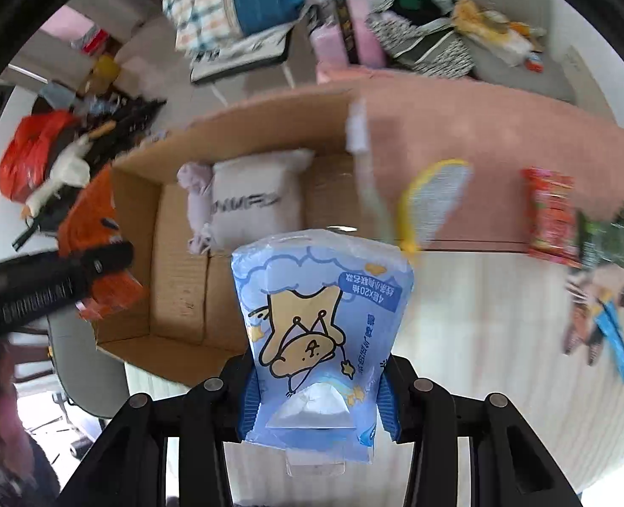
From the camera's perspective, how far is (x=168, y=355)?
26.5 centimetres

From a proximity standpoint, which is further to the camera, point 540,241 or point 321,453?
point 540,241

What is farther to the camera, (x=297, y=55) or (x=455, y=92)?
(x=297, y=55)

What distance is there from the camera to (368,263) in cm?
8.4

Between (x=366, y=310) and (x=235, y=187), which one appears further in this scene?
(x=235, y=187)

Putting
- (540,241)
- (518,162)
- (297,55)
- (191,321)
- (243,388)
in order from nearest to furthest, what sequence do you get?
(243,388) → (540,241) → (518,162) → (191,321) → (297,55)

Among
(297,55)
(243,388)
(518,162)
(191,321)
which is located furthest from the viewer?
(297,55)

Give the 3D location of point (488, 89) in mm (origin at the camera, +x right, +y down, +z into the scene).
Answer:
(233, -225, 238)

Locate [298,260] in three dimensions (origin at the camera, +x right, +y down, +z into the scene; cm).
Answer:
(-0.4, 0.2, 8.6)

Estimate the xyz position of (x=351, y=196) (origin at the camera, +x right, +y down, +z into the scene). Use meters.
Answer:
(0.042, -0.061, 0.272)

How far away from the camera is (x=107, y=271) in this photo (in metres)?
0.126

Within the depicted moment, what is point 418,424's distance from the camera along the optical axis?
0.060m

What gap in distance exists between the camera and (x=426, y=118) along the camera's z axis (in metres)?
0.260

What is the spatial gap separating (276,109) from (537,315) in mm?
348

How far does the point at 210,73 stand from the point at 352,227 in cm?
93.9

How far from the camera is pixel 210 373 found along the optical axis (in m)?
0.227

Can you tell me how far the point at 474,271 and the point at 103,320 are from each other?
0.466 meters

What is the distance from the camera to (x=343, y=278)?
0.086 meters

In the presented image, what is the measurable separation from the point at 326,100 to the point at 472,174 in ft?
0.580

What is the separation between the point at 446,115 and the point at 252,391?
332mm

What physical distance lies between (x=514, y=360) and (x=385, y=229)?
216 mm

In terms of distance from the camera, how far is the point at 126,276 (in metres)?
0.141

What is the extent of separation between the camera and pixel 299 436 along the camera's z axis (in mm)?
92
